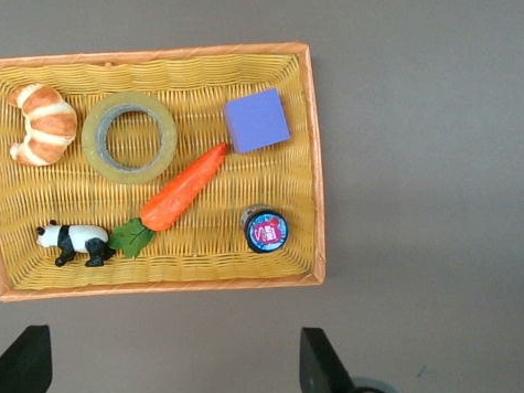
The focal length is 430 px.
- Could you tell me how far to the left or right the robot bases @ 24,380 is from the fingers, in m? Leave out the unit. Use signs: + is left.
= +0.044
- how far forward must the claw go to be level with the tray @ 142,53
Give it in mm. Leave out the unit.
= 342
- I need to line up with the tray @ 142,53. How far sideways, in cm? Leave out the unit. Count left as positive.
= +5.8
